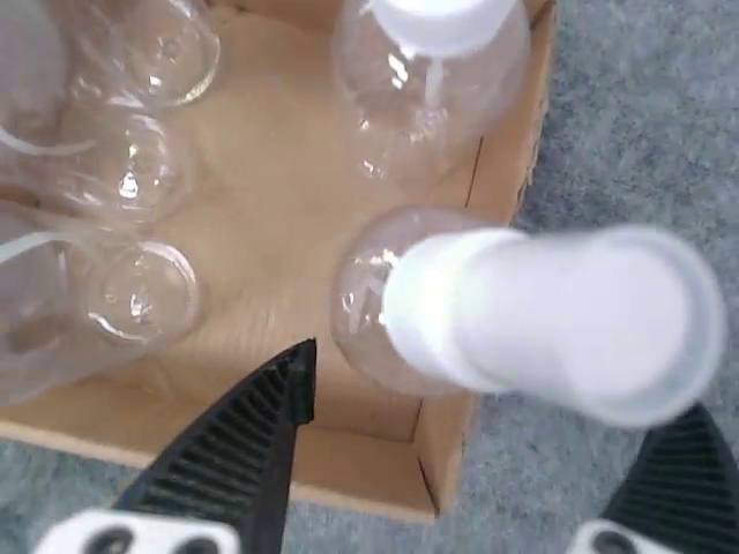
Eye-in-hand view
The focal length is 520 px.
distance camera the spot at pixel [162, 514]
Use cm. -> 7.9 cm.
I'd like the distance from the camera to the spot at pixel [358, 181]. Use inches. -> 7.8 in.
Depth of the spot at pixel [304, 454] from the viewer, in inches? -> 6.2 in.
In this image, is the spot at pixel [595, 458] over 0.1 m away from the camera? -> Yes.
